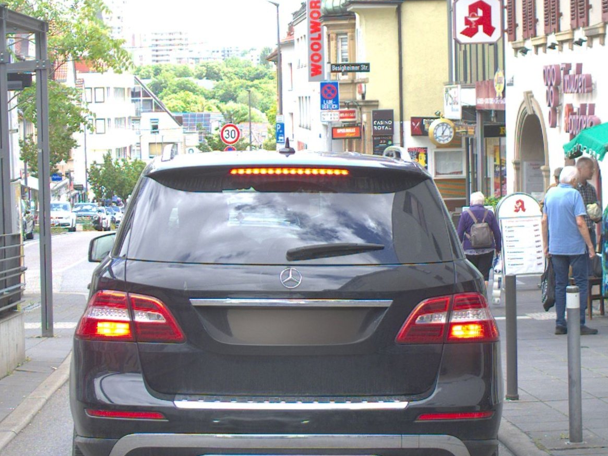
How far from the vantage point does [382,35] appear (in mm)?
56883

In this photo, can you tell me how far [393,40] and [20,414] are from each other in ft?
148

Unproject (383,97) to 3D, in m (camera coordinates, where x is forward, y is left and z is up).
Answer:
(57.01, -2.53, 4.13)

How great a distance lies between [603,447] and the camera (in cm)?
1065

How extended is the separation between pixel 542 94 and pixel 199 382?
70.0 ft

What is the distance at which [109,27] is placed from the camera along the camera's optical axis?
21984 mm

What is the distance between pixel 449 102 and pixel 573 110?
103ft

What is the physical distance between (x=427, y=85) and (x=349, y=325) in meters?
50.0

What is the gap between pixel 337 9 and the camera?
6885 centimetres

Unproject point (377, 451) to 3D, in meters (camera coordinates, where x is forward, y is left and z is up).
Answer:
(7.24, -0.30, -0.90)

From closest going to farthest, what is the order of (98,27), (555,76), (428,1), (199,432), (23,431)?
(199,432)
(23,431)
(98,27)
(555,76)
(428,1)

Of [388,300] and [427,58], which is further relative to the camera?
[427,58]

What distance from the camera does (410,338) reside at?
7290 mm

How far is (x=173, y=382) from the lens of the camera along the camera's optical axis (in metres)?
7.38

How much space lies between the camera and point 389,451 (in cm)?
729

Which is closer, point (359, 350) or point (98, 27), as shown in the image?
point (359, 350)

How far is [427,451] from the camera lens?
23.9 feet

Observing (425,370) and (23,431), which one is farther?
(23,431)

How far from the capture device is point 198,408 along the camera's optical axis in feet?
24.2

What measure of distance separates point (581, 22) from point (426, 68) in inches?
1246

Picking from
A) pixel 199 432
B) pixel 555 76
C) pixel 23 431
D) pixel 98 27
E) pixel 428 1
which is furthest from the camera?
pixel 428 1

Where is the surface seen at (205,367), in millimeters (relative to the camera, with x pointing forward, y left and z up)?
(7356, 405, -570)

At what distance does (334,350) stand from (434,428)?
0.52m
